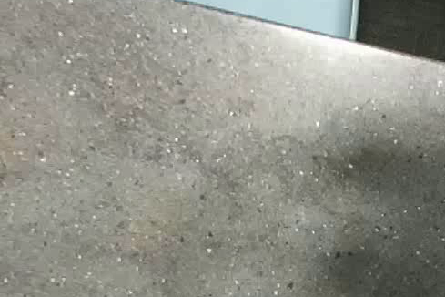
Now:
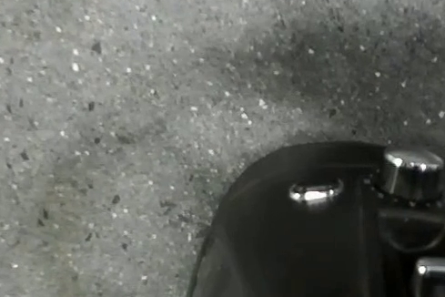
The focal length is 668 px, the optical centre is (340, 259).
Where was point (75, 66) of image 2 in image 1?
[276, 292]
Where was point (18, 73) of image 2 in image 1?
[244, 290]
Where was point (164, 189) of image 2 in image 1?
out of view
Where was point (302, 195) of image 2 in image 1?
out of view
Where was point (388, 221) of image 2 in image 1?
out of view
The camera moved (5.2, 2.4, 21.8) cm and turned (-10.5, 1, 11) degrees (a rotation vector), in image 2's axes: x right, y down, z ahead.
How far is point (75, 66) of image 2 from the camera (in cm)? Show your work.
In image 1: (276, 292)
Lens distortion: small
With the camera's turn undone = (276, 292) rotated by (10.5, -1, -11) degrees = (260, 183)
Parallax in x = 260 − 75 = 185 px
Pixels from centre = 260 − 340 = -80 px
Depth = (focal length × move right − pixels from centre × move ahead) ÷ parallax = (668 × 5.2 − (-80) × 21.8) ÷ 185 = (3473.6 − (-1744)) ÷ 185 = 5217.6 ÷ 185 = 28.2 cm
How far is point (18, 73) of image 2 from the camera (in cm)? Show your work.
In image 1: (244, 290)
Lens distortion: small
With the camera's turn undone = (244, 290) rotated by (10.5, -1, -11) degrees = (227, 187)
Parallax in x = 227 − 18 = 209 px
Pixels from centre = 227 − 340 = -113 px
Depth = (focal length × move right − pixels from centre × move ahead) ÷ parallax = (668 × 5.2 − (-113) × 21.8) ÷ 209 = (3473.6 − (-2463.4)) ÷ 209 = 5937 ÷ 209 = 28.4 cm
